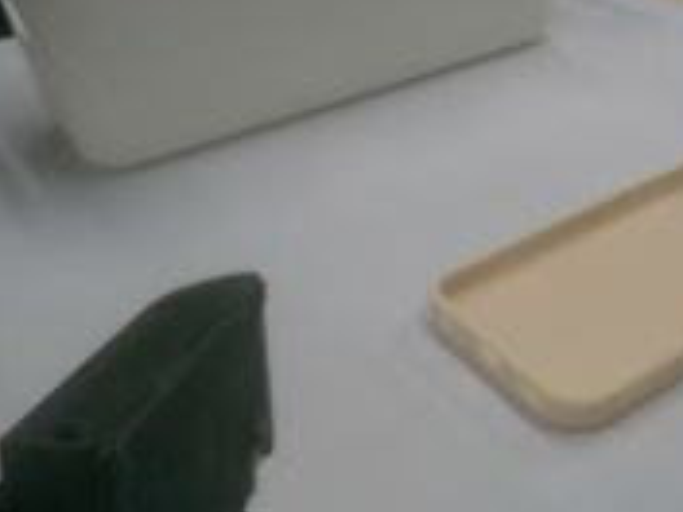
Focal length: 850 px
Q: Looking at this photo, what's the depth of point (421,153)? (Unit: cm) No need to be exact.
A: 38 centimeters, roughly.
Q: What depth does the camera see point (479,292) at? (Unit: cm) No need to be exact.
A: I'd say 29 centimeters.
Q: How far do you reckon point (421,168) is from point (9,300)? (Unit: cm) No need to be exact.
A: Estimated: 17 centimeters.
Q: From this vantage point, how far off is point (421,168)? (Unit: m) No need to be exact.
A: Looks like 0.37 meters.
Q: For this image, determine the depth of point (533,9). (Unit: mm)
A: Around 451 millimeters.
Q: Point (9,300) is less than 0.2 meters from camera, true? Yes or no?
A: No
